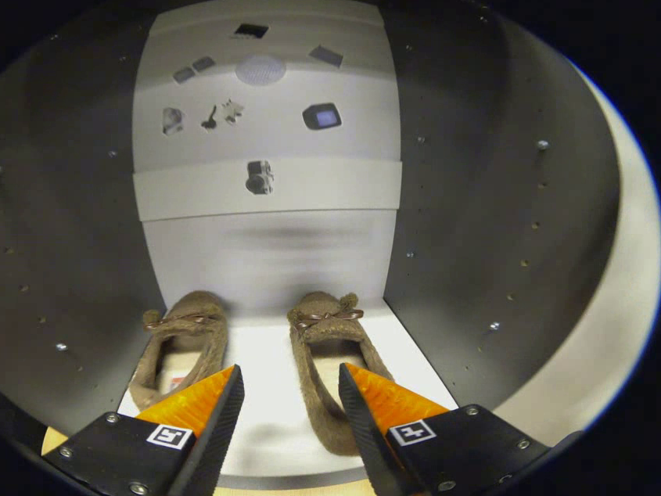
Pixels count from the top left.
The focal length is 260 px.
1. Is pixel (274, 195) or is the white bottom shelf located at (265, 425) the farther one from the camera?
pixel (274, 195)
2. If I'm looking through this camera, how far away is pixel (105, 375)? [millimetres]
135 mm
3. Find the distance between pixel (317, 278) and the camera. [millimetres]
346 mm
4. Which lies at the greater depth: pixel (373, 300) or pixel (468, 361)?
pixel (373, 300)
5. how far between pixel (373, 300) and the white bottom shelf located at (265, 425)
[millimetres]
261 mm
6. the camera and pixel (471, 187) more than 430 mm apart?
no
